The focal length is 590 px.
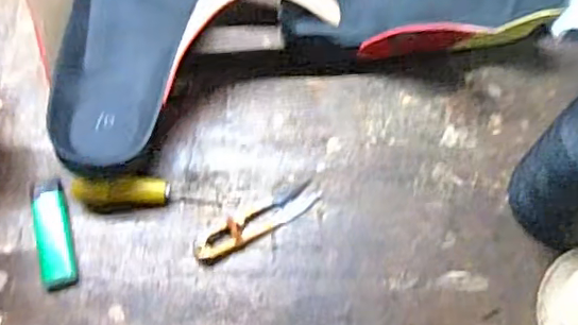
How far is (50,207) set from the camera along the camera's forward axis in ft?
1.470

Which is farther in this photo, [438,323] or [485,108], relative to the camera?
[485,108]

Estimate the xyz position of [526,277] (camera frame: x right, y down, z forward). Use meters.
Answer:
(0.172, 0.083, 0.433)

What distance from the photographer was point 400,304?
0.427 meters

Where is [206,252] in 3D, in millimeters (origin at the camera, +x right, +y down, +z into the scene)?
(-60, 65, 431)

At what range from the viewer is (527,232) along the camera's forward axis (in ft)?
1.458

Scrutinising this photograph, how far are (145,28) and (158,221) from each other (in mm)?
164

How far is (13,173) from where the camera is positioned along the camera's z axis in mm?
469

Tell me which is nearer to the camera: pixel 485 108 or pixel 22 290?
pixel 22 290

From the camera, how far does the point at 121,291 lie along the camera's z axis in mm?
426

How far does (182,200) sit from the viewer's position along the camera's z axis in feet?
1.503

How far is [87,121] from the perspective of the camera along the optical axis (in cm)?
44.2

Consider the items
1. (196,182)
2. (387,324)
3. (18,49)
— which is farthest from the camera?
(18,49)

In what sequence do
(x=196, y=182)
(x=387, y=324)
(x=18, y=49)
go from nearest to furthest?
1. (x=387, y=324)
2. (x=196, y=182)
3. (x=18, y=49)

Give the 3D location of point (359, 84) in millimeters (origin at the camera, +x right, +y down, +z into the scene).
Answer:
(61, -67, 509)

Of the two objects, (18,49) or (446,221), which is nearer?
(446,221)

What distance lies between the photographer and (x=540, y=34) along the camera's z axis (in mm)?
530

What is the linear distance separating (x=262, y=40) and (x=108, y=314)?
260 millimetres

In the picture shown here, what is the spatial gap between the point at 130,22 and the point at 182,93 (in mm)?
74

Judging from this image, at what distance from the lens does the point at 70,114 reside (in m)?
0.443

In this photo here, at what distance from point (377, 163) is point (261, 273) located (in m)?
0.128

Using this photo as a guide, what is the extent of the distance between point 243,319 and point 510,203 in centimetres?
22.1

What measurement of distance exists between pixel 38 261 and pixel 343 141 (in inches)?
9.87
